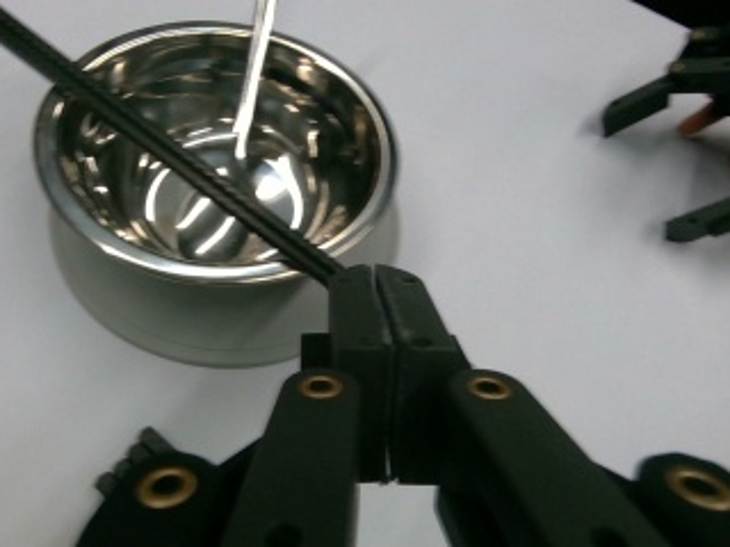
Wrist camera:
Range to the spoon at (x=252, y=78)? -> 21.7 cm.
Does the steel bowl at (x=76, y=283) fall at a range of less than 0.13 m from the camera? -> No.
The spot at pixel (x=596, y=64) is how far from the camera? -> 36.9 cm.
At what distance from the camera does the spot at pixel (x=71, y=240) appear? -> 20.0 cm.
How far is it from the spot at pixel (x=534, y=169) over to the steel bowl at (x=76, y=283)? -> 25.0 cm.
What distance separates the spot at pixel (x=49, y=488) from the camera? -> 15.9 cm.
